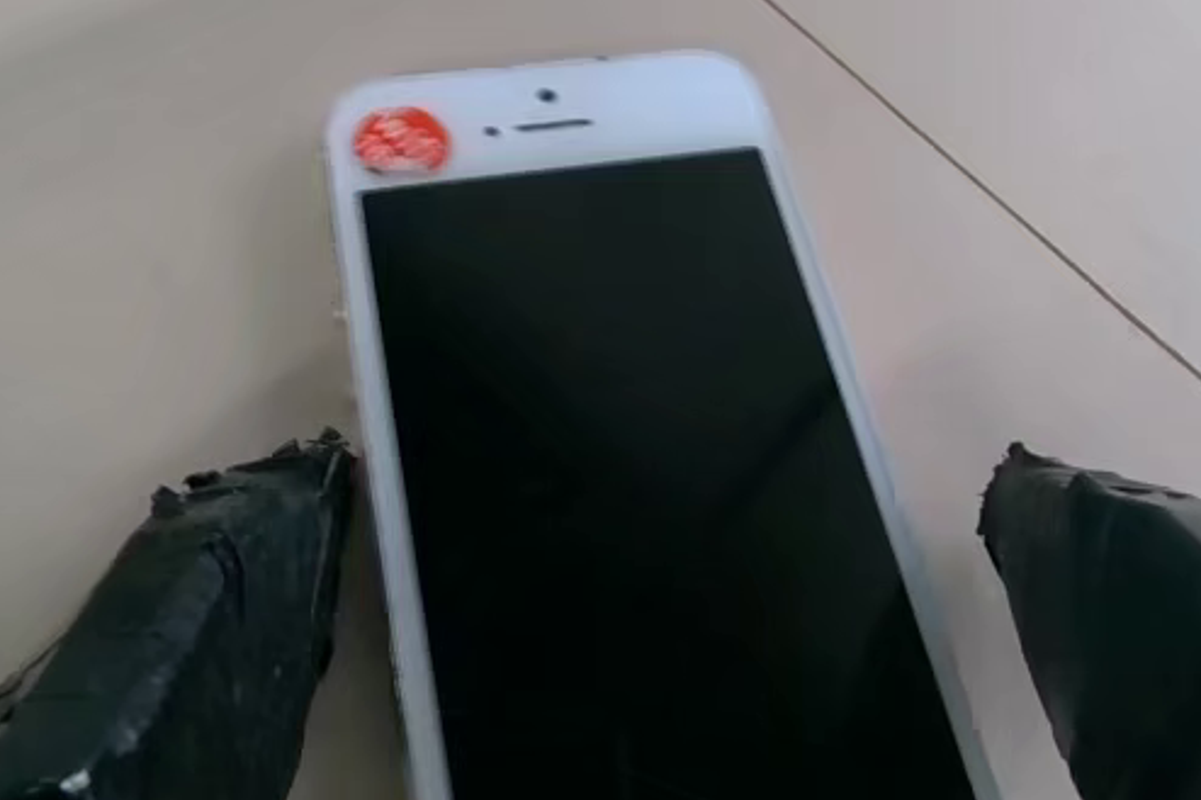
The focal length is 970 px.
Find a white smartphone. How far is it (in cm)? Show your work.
Position in the image: (633, 541)
Edge pixels: (385, 586), (898, 516)
Size in pixels = sqrt((898 - 385)**2 + (586 - 516)**2) = 518 px
Real size ~ 5.3 cm
Distance from the camera = focal length * real size / size in pixels = 970 * 5.3 / 518 = 9.9 cm
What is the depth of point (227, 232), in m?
0.119
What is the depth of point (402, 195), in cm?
11.4
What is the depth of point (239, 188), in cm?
12.2
